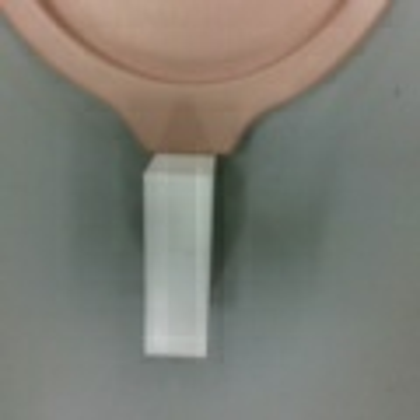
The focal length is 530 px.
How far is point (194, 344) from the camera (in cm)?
16.1
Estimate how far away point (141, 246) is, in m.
0.196
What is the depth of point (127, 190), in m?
0.190
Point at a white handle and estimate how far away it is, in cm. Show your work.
Pixel: (180, 187)
Opposite edges: (148, 255), (208, 255)
Size in pixels = 208 − 148 = 60 px
Physical size ≈ 1.7 cm
Distance = focal length × physical size ÷ size in pixels = 530 × 1.7 ÷ 60 = 15.0 cm
